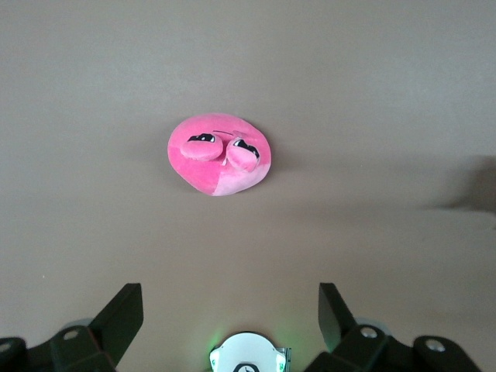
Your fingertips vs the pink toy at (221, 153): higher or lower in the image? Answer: In the image, the fingertips appear lower than the pink toy at (221, 153).
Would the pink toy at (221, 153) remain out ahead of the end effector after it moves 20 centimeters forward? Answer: yes
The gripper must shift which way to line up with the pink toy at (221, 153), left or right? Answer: Left, judging by the image.
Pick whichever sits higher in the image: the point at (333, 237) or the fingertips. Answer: The point at (333, 237) is higher in the image.
